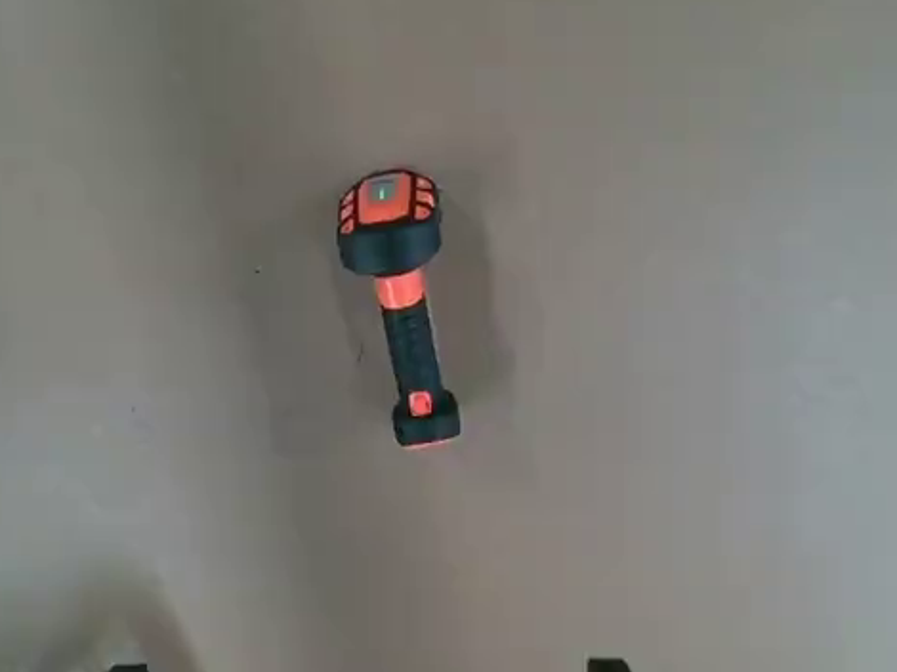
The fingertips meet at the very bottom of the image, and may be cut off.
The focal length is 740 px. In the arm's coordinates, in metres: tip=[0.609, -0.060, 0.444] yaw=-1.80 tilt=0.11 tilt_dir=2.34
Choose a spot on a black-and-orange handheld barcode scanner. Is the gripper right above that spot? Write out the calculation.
Black-and-orange handheld barcode scanner: pixel (390, 210)
Going straight down, the gripper lands at: (438, 372)
Gap right in the image ≈ -0.032 m
Gap up in the image ≈ 0.110 m
Image right, in the arm's axes = (cos(yaw), sin(yaw)) = (cos(-1.80), sin(-1.80)) = (-0.227, -0.974)
Image up, in the arm's axes = (-sin(yaw), cos(yaw)) = (0.974, -0.227)
Move = gap right × image right + gap up × image up = -0.032 × (-0.227, -0.974) + 0.110 × (0.974, -0.227) = (0.114, 0.006) m
Goal = tip + move = (0.609, -0.060) + (0.114, 0.006) = (0.723, -0.054) m
Length of the move = √(0.114² + 0.006²) = 0.114 m
Lined up (within 0.02 m)? 0.114 ≥ 0.02, so no
